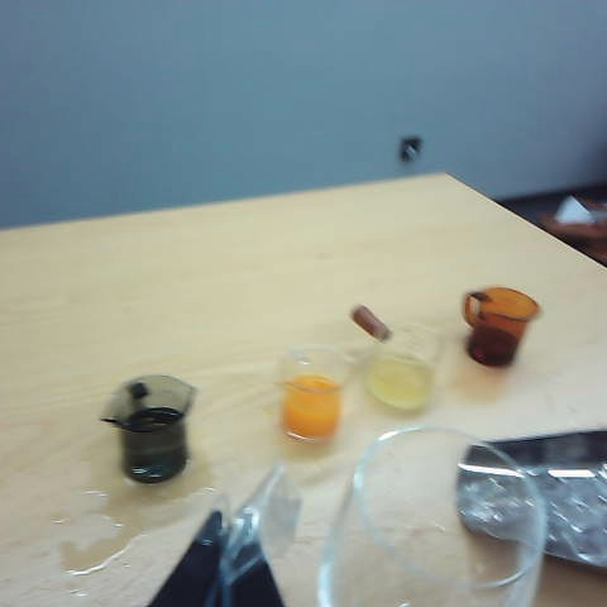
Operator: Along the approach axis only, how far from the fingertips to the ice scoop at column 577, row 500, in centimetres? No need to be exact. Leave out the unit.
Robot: 22
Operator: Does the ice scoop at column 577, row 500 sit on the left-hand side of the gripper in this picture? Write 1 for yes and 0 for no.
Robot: 0
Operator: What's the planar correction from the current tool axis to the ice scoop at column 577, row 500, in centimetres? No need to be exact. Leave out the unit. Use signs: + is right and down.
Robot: 21, 24
